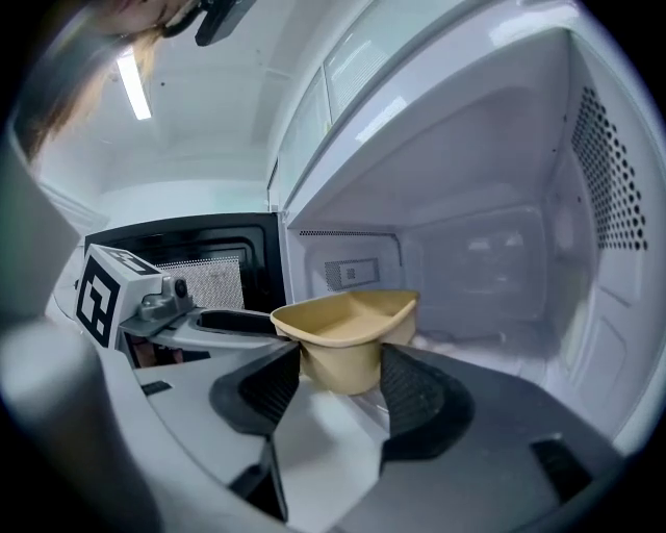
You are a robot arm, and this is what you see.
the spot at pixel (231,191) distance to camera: 2.0 metres
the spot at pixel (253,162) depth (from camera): 2.2 metres
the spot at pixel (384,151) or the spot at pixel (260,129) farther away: the spot at pixel (260,129)
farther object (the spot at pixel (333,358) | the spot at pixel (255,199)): the spot at pixel (255,199)
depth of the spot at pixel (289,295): 0.2 metres
